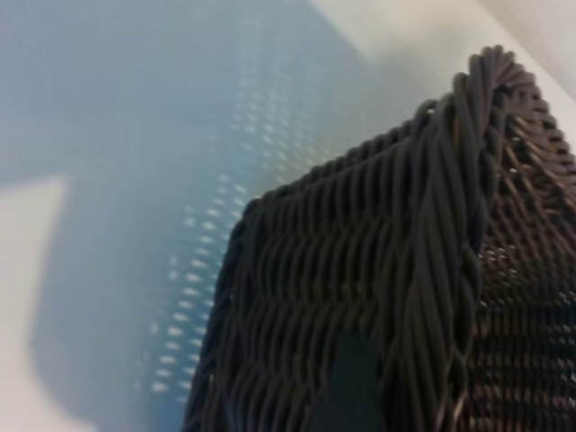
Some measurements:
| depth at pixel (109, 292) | 20.4 cm |
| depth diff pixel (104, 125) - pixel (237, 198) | -4.5 cm |
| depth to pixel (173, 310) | 22.2 cm |
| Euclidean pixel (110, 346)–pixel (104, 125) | 9.6 cm |
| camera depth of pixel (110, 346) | 20.3 cm |
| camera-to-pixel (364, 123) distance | 31.1 cm |
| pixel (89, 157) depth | 19.7 cm |
